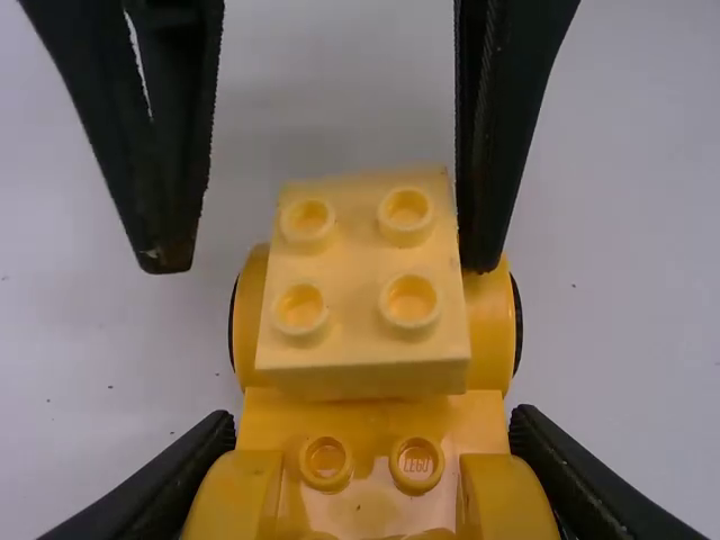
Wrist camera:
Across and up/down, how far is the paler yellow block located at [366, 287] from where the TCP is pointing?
Left 0.001 m; up 0.040 m
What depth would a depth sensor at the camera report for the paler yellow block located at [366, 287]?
0.070 m
